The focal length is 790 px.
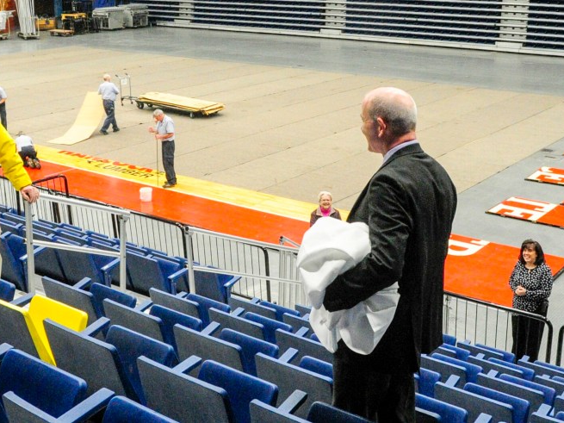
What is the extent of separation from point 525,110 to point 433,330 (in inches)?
848

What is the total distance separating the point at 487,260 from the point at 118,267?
252 inches

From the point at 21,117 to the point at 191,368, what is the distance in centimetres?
2075

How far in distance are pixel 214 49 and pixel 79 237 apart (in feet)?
90.5

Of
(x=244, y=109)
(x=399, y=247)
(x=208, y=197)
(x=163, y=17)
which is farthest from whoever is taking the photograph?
(x=163, y=17)

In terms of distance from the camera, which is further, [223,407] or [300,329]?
[300,329]

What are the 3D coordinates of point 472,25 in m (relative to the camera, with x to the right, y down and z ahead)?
(8.66, -8.47, 36.21)

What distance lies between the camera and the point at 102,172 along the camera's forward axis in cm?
1819

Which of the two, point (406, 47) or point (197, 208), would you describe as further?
point (406, 47)

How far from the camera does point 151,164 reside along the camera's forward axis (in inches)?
742

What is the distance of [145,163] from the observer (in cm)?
1893

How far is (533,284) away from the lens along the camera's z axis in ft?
30.5

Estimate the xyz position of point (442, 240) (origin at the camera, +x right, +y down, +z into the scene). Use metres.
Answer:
(0.71, 0.13, 3.54)

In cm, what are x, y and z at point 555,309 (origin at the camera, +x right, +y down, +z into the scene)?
(391, 140, 1140)

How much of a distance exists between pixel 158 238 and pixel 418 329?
438 inches

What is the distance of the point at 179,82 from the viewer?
1114 inches

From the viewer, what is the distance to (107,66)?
32.0m

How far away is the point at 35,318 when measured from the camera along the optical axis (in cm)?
482

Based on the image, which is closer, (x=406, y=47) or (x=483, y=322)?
(x=483, y=322)

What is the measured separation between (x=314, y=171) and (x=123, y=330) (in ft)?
45.2

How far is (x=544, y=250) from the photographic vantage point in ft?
44.6

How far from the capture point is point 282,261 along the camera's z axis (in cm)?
1161

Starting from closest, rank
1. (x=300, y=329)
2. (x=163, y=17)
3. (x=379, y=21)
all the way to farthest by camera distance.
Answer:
(x=300, y=329) → (x=379, y=21) → (x=163, y=17)
